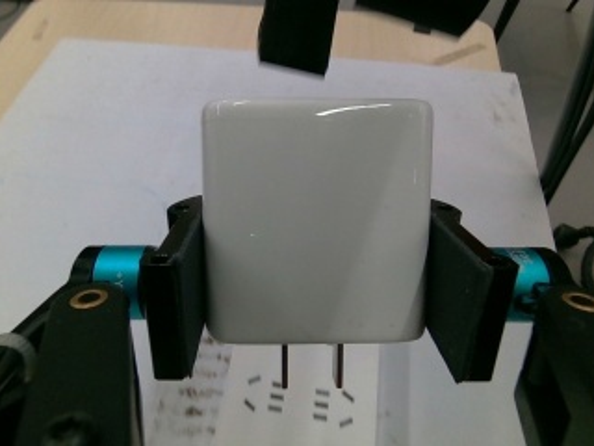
How far off is the white power strip at (297, 400) from whoever took this picture? Roughly is fine. -> 225 millimeters
Who is nearer to the camera, the surface at (43, 69) or the charger at (316, 218)? -> The charger at (316, 218)
What is the distance between the camera and the surface at (546, 108)? Roughly is fine. -> 1583 millimeters
How distant is the white power strip at (297, 400) from the charger at (316, 218)? Roughly is fine. -> 172 millimeters
Range to the surface at (374, 354)? Roughly is fine. -> 239 millimeters
Which would the camera see as farther away: the surface at (451, 275) or the surface at (320, 391)? -> The surface at (320, 391)
